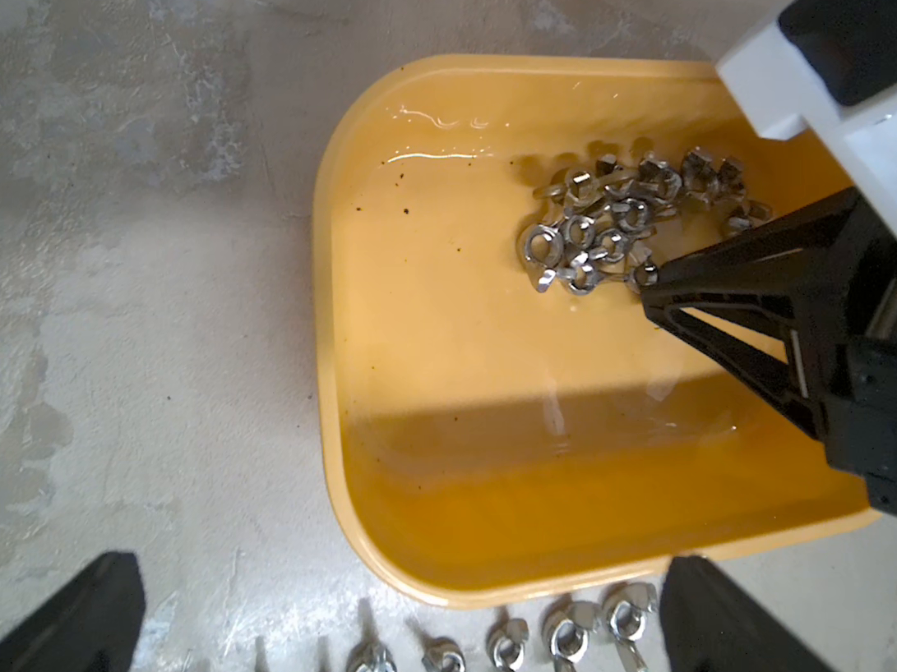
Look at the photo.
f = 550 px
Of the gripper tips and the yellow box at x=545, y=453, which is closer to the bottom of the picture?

The gripper tips.

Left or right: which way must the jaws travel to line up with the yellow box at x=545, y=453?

Right.

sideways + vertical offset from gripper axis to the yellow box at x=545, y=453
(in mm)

61 mm right, then 92 mm down.

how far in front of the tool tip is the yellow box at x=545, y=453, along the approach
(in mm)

124 mm.

